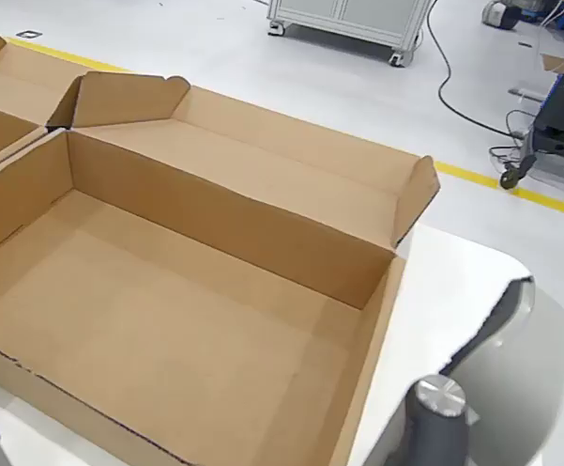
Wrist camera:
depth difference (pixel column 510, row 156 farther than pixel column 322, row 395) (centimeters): 189.1
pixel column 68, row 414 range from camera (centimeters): 25.2
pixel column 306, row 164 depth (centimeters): 56.7
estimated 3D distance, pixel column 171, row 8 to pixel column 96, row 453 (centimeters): 351.0
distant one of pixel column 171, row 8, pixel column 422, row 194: pixel column 171, row 8
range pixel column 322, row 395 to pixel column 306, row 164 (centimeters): 31.2
